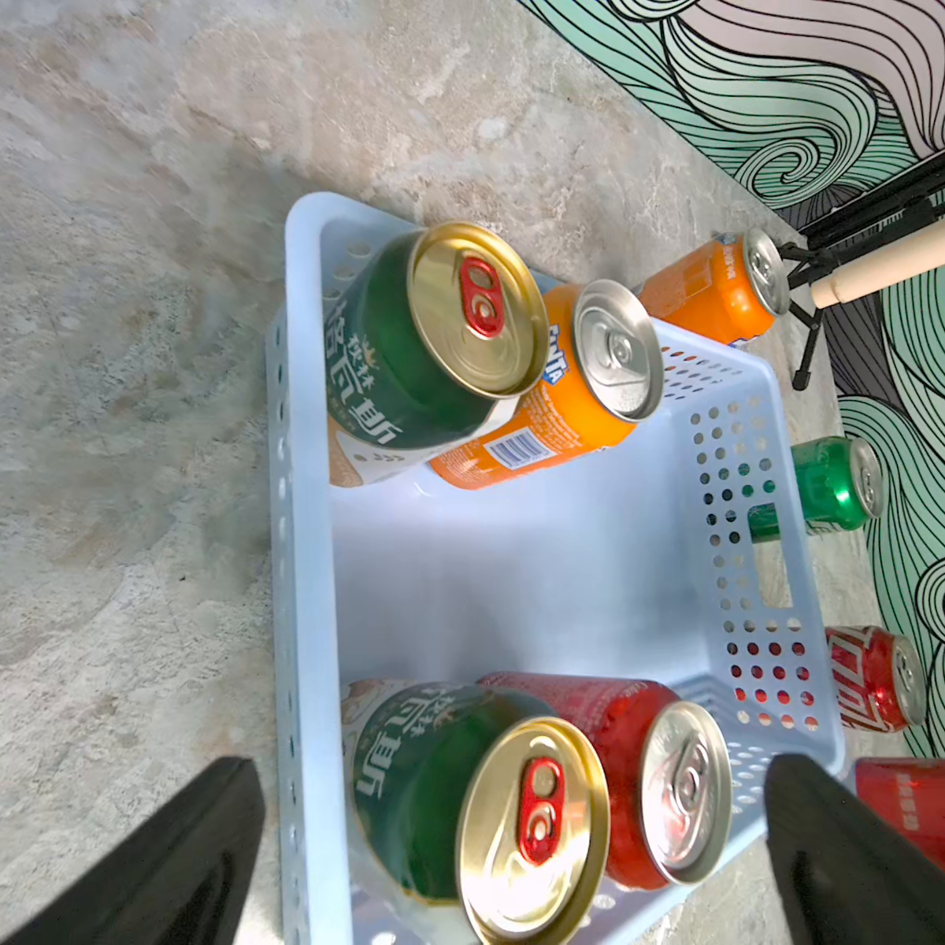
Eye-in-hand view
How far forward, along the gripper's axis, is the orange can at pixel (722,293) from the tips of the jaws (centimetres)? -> Still 27.5 cm.
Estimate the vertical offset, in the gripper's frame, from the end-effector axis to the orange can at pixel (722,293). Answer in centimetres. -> The gripper's vertical error to the orange can at pixel (722,293), expressed in its own frame, is 3.8 cm up.
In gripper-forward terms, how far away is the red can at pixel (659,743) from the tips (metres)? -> 0.063 m ahead.
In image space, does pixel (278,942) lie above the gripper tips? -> No.
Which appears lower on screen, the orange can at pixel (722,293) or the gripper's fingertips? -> In the frame, the gripper's fingertips appear lower than the orange can at pixel (722,293).
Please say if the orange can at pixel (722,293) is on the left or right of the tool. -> From what I can see, right.
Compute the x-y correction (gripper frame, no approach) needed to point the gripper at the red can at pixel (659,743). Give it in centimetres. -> To line the gripper up with the red can at pixel (659,743) in its own frame, it should move 5.2 cm to the right and 7.1 cm down.
